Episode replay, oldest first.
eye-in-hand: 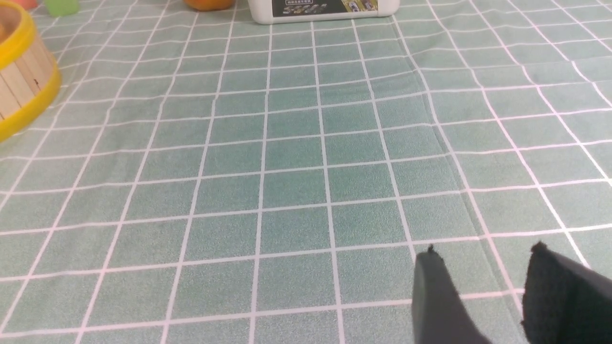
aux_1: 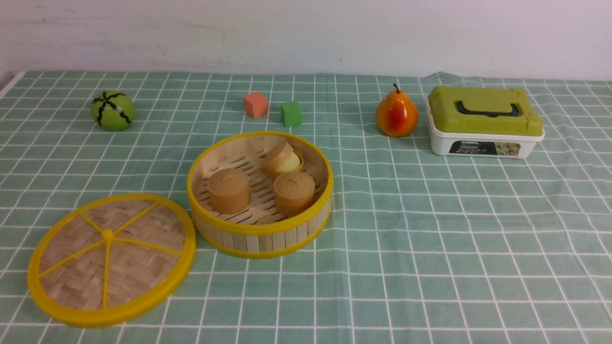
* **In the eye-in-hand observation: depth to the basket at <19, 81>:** 399 millimeters
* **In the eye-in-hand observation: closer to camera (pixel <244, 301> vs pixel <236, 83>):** pixel <244, 301>
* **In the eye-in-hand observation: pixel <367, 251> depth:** 266 millimeters
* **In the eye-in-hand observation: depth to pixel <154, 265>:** 275 millimeters
